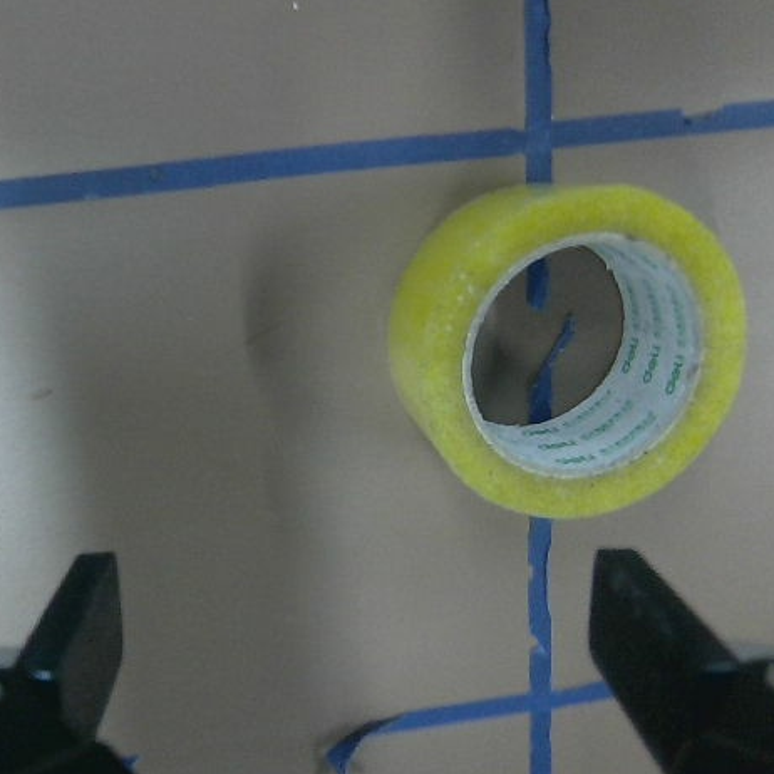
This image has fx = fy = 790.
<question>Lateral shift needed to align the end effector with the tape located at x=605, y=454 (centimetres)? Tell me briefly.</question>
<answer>9.3 cm to the right, roughly.</answer>
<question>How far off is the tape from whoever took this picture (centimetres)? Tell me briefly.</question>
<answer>Looks like 27.3 cm.</answer>
